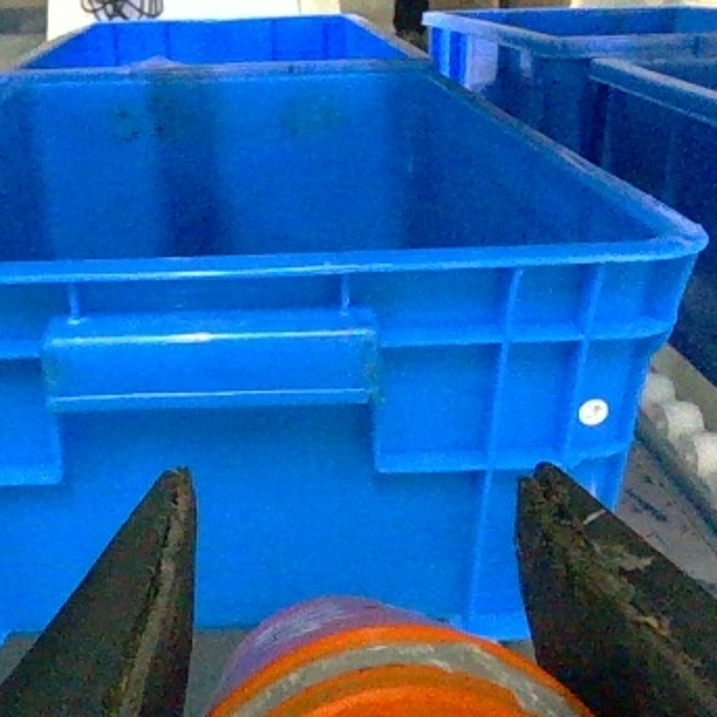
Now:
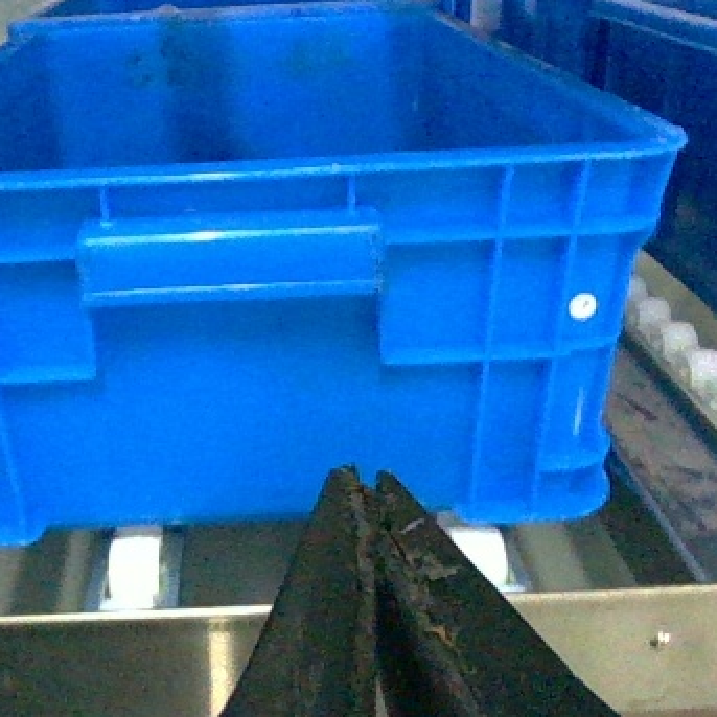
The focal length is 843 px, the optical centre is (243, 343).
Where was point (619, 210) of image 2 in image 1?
[634, 314]
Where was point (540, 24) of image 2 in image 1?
[536, 85]
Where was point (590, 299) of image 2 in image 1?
[601, 405]
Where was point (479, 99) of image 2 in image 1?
[478, 168]
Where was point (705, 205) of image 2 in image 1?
[709, 277]
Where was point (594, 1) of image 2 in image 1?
[593, 65]
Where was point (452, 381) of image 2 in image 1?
[452, 489]
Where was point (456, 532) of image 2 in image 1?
hidden
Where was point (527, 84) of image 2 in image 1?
[530, 160]
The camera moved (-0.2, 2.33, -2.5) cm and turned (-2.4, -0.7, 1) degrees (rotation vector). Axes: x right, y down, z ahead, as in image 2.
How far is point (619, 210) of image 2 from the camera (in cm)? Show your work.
Same point in image 1: (634, 314)
Lens distortion: small
With the camera's turn undone = (634, 314) rotated by (2.4, 0.7, -1) degrees = (647, 271)
Shift in y = 271 - 210 = 61 px
Pixels from centre = 271 - 343 = -72 px
Depth = (focal length * move down - pixels from centre * move ahead) / shift = (843 * 2.33 - (-72) * (-2.5)) / 61 = (1964.19 - 180) / 61 = 1784.19 / 61 = 29.2 cm
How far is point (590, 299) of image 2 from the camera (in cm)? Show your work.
Same point in image 1: (601, 405)
Lens distortion: small
With the camera's turn undone = (601, 405) rotated by (2.4, 0.7, -1) degrees = (613, 363)
Shift in y = 363 - 299 = 64 px
Pixels from centre = 363 - 343 = 20 px
Depth = (focal length * move down - pixels from centre * move ahead) / shift = (843 * 2.33 - 20 * (-2.5)) / 64 = (1964.19 - (-50)) / 64 = 2014.19 / 64 = 31.5 cm
